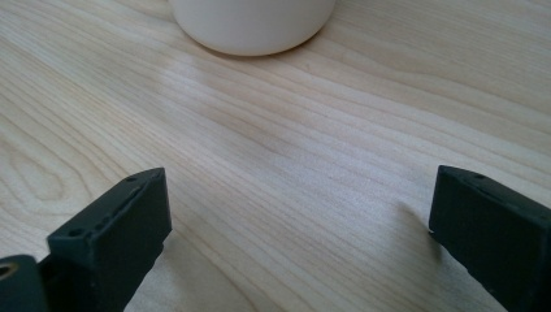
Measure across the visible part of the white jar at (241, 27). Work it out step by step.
Real size ≈ 6.5 cm
Endpoints: (182, 27), (320, 27)
Apparent size = 320 - 182 = 138 px
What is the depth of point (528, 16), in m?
0.15
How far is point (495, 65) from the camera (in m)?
0.13
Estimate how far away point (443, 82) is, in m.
0.13
